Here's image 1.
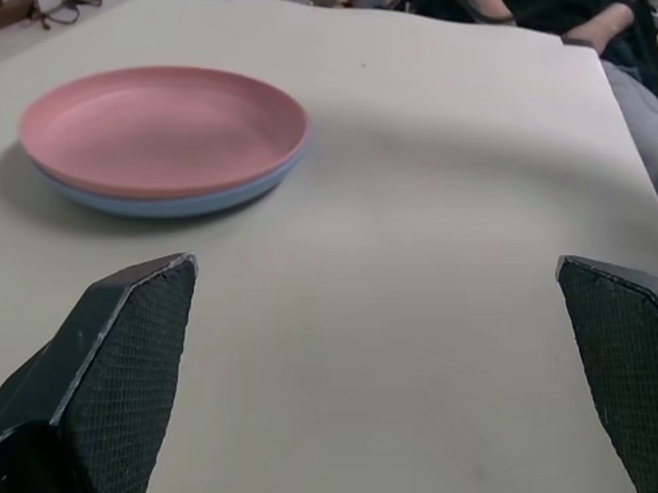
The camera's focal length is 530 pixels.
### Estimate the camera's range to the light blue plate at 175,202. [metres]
0.295

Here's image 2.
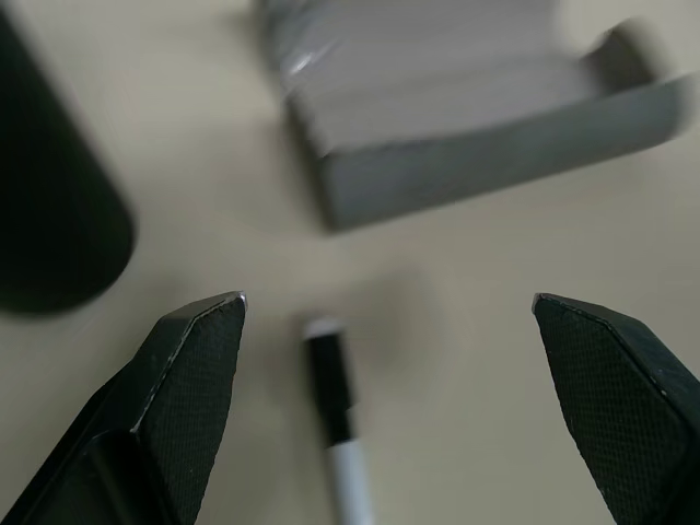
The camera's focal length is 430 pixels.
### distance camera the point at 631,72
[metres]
0.187

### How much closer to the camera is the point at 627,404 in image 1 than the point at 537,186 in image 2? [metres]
0.098

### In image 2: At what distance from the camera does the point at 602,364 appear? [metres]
0.074

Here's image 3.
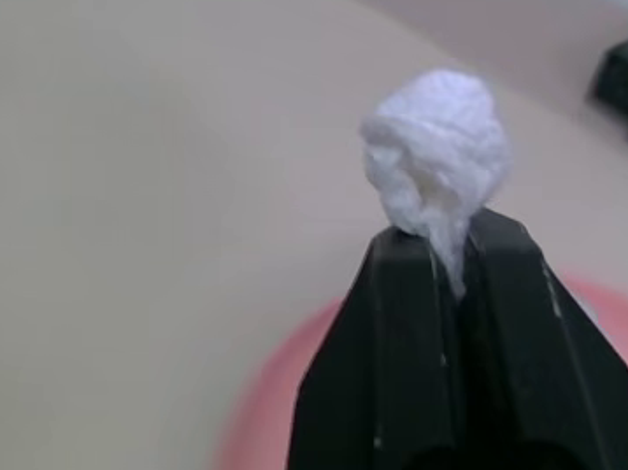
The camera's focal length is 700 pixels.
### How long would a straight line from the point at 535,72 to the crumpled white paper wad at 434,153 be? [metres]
0.365

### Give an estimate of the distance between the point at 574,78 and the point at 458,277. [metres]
0.383

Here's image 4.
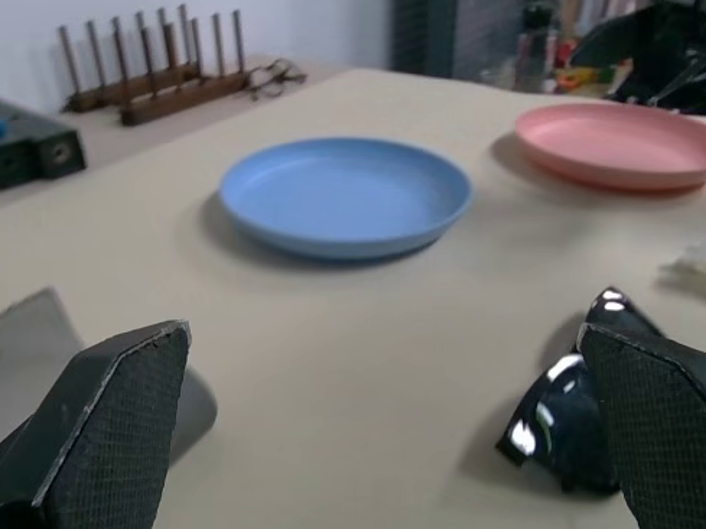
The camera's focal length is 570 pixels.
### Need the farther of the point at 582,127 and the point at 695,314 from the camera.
point at 582,127

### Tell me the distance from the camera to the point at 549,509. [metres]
0.215

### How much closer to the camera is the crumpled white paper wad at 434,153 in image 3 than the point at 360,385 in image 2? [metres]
0.050

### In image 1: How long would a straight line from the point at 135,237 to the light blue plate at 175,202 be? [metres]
0.034

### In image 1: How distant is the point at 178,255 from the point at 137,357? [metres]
0.027

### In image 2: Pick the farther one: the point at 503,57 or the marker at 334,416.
point at 503,57

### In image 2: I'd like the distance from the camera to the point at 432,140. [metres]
0.146

